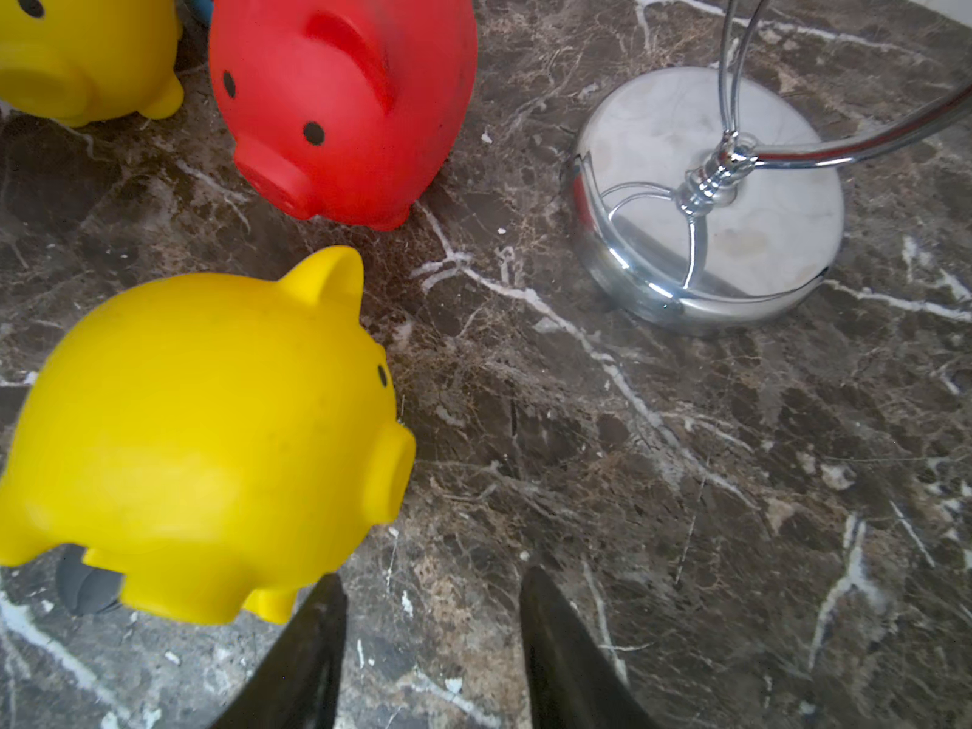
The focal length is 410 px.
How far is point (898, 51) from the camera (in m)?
0.264
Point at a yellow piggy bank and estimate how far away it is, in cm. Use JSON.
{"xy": [212, 454], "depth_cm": 9.7}
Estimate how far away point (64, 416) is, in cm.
10.2
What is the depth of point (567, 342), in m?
0.213
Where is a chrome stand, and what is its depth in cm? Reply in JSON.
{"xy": [698, 277], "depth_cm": 20.1}
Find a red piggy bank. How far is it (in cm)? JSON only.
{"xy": [342, 82], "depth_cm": 13.7}
